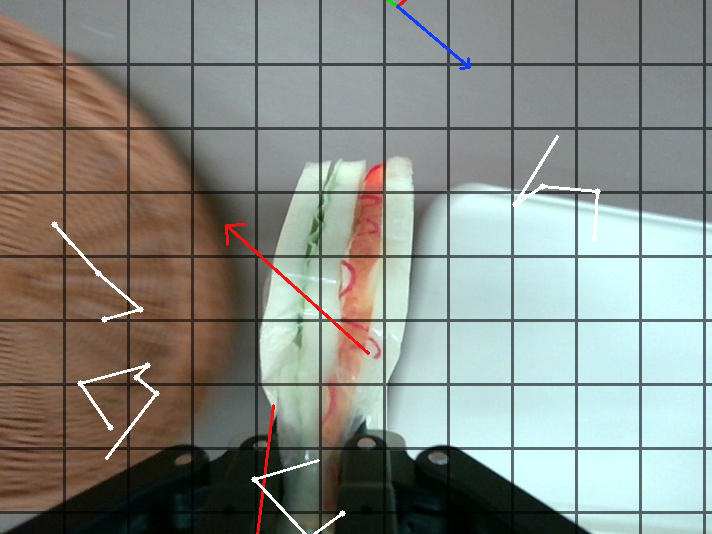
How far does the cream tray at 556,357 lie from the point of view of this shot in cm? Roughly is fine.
32
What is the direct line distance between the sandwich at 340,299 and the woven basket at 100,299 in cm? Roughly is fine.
20
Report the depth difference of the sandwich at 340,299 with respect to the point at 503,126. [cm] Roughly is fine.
-12
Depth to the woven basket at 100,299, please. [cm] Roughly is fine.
28
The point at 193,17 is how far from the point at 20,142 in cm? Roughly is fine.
12
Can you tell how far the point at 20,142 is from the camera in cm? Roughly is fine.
25
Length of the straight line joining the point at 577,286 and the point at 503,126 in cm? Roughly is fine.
12
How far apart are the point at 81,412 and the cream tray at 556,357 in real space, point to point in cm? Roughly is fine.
34
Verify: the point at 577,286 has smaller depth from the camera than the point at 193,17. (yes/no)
No.
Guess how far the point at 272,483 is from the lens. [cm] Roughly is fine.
10
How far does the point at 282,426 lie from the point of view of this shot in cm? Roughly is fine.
13
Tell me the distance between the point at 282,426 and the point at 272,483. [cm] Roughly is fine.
3
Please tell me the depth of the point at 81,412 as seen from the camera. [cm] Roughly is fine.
30
